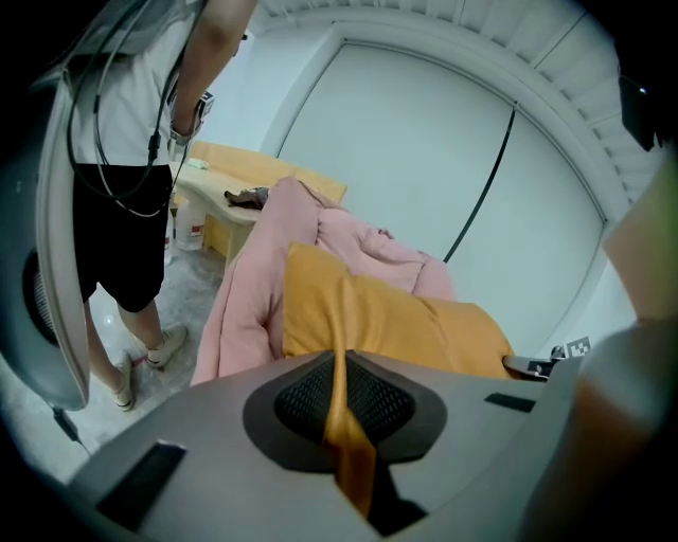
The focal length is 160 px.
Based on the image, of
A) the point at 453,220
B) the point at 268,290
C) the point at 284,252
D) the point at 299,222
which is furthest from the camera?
the point at 453,220

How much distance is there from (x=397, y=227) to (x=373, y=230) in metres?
0.900

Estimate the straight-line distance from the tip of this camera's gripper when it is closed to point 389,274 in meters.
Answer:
0.355

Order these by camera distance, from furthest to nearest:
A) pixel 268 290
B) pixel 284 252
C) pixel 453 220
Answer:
pixel 453 220
pixel 284 252
pixel 268 290

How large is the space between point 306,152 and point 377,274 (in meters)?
1.390

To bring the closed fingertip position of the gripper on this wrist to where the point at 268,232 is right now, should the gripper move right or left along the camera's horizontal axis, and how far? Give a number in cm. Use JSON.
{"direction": "left", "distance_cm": 12.3}

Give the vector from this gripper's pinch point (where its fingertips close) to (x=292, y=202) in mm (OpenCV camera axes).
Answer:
(-98, -197, 193)

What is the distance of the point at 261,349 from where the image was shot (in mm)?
201

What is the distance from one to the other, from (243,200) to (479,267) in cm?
160.6

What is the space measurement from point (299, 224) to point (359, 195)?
3.524 ft

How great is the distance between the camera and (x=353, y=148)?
1.108m

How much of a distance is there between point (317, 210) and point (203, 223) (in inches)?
62.59

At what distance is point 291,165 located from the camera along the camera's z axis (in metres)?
1.036

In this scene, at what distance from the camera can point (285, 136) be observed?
1.203m

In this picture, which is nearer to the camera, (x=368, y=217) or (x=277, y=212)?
(x=277, y=212)

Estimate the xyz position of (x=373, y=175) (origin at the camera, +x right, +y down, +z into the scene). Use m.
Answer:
(0.285, -0.774, 1.131)

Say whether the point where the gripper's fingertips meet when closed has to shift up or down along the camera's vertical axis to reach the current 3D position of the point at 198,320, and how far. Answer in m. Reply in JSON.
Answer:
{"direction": "down", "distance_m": 0.219}

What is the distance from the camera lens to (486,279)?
1.071 m

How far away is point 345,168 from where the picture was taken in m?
1.173

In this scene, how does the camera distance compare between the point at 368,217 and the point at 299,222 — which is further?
the point at 368,217

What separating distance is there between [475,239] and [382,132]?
1124mm

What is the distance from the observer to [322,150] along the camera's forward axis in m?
1.176

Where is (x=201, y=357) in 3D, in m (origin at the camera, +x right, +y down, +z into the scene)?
(-0.182, 0.114, 0.162)

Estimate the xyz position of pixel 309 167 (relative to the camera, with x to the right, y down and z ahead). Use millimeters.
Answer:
(-240, -928, 1249)

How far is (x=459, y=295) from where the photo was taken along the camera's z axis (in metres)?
1.180

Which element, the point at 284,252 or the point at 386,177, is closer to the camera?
the point at 284,252

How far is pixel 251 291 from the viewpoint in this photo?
8.45 inches
